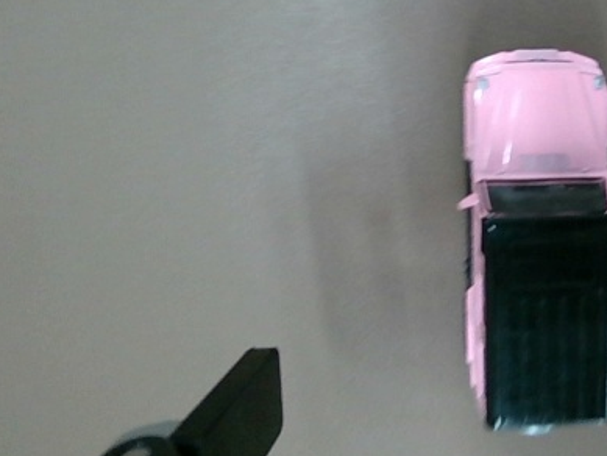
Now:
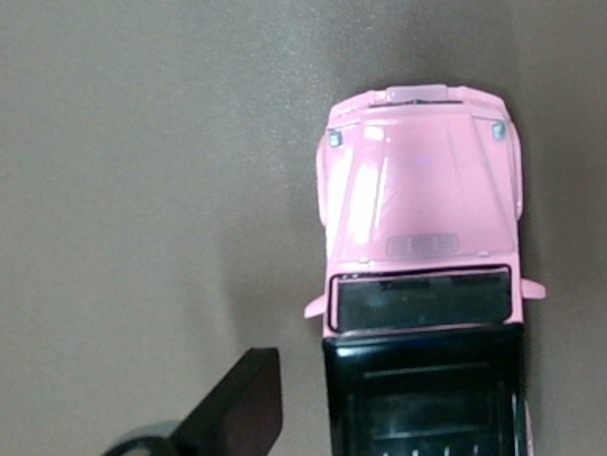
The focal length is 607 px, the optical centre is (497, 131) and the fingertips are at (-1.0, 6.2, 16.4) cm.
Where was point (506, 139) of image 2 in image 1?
[602, 89]
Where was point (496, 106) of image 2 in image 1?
[594, 66]
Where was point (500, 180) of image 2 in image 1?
[597, 118]
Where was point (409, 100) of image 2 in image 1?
[533, 59]
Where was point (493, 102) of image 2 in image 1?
[591, 63]
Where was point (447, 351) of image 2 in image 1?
[566, 230]
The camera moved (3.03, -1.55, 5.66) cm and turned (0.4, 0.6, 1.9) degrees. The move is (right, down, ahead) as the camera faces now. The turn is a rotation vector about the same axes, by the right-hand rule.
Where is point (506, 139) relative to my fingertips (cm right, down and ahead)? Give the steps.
Same point in image 1: (602, 89)
Lens distortion: small
Without the rotation = (602, 89) rotated by (-0.4, -0.6, -1.9) degrees = (594, 90)
Parallax in x = 594 - 506 = 88 px
Pixels from centre = 594 - 497 = 97 px
Depth = (focal length × move right - pixels from centre × move ahead) / parallax = (607 × 3.03 - 97 × 5.66) / 88 = (1839.21 - 549.02) / 88 = 1290.19 / 88 = 14.7 cm
Right of the camera = (x - centre x) × depth / focal length = (506 - 497) × 14.7 / 607 = 0.2 cm
Down from the camera = (y - centre y) × depth / focal length = (139 - 131) × 14.7 / 607 = 0.2 cm
From the fingertips = (right, down, depth) - fingertips = (0.2, 0.2, 14.7) - (-1.0, 6.2, 16.4) = (1.2, -6.0, -1.7) cm
Would the fingertips close on that exact spot? no
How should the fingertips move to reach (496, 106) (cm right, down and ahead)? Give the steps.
Same point in image 1: (594, 66)
Lens distortion: small
Without the rotation = (594, 66) rotated by (-0.4, -0.6, -1.9) degrees = (585, 67)
Parallax in x = 585 - 496 = 89 px
Pixels from centre = 585 - 497 = 88 px
Depth = (focal length × move right - pixels from centre × move ahead) / parallax = (607 × 3.03 - 88 × 5.66) / 89 = (1839.21 - 498.08) / 89 = 1341.13 / 89 = 15.1 cm
Right of the camera = (x - centre x) × depth / focal length = (496 - 497) × 15.1 / 607 = 0.0 cm
Down from the camera = (y - centre y) × depth / focal length = (106 - 131) × 15.1 / 607 = -0.6 cm
From the fingertips = (right, down, depth) - fingertips = (0.0, -0.6, 15.1) - (-1.0, 6.2, 16.4) = (1.0, -6.8, -1.3) cm
Would the fingertips close on that exact spot? no
